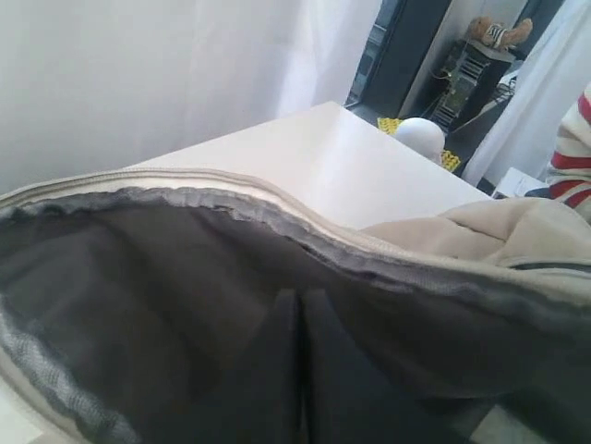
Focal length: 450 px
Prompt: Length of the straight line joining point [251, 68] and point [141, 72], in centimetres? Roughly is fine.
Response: 18

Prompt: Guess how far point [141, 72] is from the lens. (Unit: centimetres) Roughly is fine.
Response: 48

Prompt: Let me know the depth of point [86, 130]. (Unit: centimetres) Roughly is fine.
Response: 46

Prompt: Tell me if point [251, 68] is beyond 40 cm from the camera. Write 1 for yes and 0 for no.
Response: 1

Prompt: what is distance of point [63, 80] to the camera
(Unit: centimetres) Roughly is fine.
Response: 41

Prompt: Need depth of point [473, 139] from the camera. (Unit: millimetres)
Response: 2253

